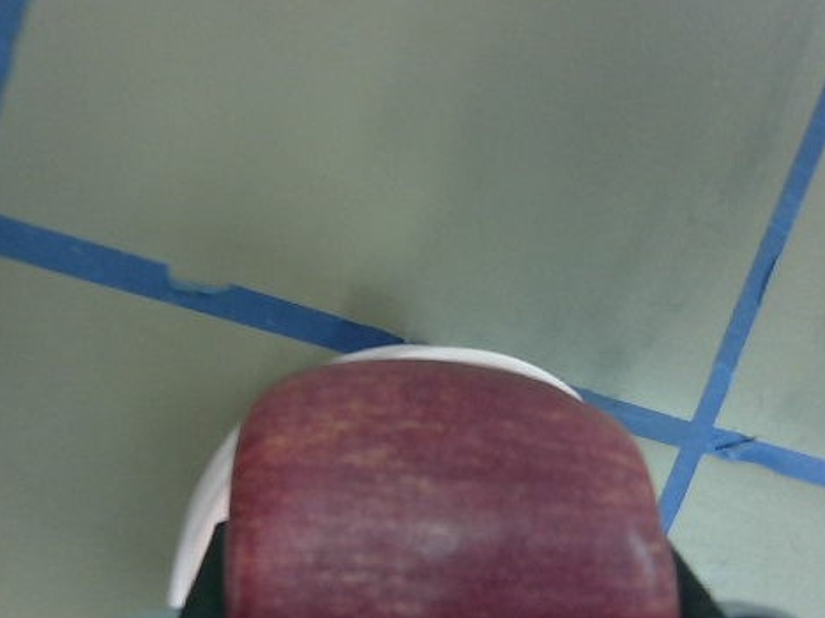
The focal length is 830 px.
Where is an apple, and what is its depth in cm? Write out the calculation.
Position in the image: (453, 558)
Opposite edges: (225, 567), (673, 567)
Apparent size = 673 - 225 = 448 px
Real size ~ 6.6 cm
Distance = focal length * real size / apparent size = 830 * 6.6 / 448 = 12.2 cm
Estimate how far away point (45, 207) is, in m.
0.21
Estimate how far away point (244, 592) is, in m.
0.12
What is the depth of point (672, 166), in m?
0.26
